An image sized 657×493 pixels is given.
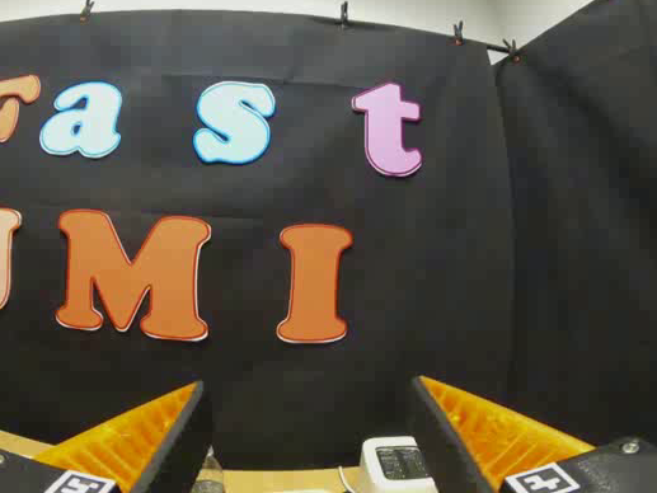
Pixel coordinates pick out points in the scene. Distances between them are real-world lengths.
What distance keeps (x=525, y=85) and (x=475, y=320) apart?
31.96 inches

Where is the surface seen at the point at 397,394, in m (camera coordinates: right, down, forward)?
(0.169, 0.410, 0.922)

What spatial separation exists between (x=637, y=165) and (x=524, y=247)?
0.40m

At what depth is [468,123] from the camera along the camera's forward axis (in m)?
1.07

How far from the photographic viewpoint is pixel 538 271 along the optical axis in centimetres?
96.3

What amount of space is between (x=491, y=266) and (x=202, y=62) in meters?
0.97

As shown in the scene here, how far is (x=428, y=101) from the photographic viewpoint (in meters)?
1.06

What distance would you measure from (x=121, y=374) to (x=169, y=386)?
0.11m

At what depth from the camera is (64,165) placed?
2.616 ft

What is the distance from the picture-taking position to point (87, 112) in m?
0.83

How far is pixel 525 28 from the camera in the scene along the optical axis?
152.3cm

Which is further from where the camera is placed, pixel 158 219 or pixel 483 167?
pixel 483 167

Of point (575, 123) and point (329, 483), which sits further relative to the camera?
point (575, 123)

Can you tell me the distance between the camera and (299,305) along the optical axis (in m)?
0.89

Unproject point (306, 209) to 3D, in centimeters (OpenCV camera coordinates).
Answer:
(-4.9, -9.7, 92.4)

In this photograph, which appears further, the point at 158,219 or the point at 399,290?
the point at 399,290

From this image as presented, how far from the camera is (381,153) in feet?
3.24

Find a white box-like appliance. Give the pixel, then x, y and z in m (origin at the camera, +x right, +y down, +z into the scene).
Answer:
(395, 484), at (0.105, 0.409, 0.508)
